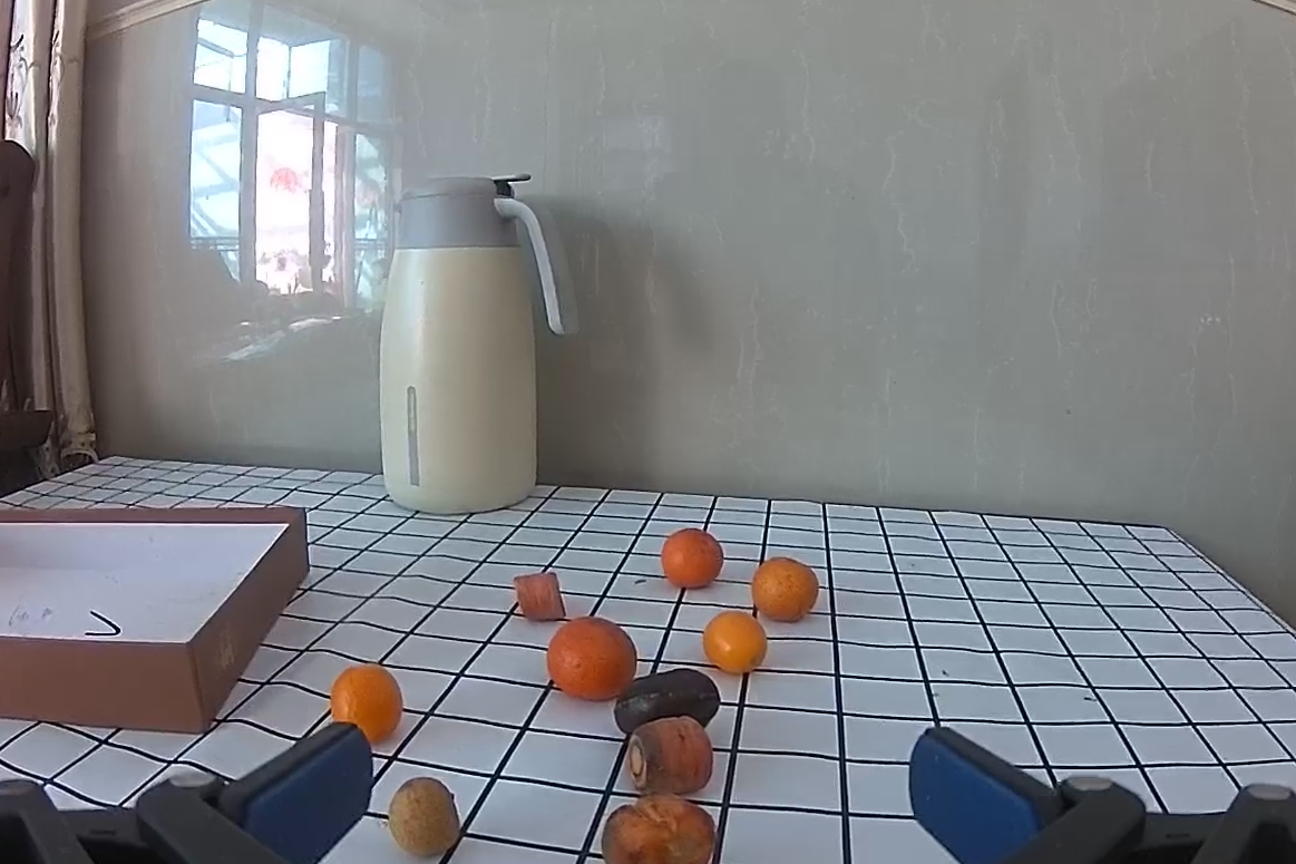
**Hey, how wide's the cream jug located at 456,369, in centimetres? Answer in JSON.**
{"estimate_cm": 13.2}

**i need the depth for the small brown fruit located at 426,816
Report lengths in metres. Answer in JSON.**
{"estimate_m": 0.274}

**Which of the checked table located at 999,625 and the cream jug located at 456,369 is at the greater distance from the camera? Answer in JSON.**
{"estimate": "cream jug"}

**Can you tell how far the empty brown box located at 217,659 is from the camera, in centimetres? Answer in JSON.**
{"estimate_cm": 36.5}

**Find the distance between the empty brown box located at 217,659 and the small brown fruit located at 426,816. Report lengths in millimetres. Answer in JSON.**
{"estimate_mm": 164}

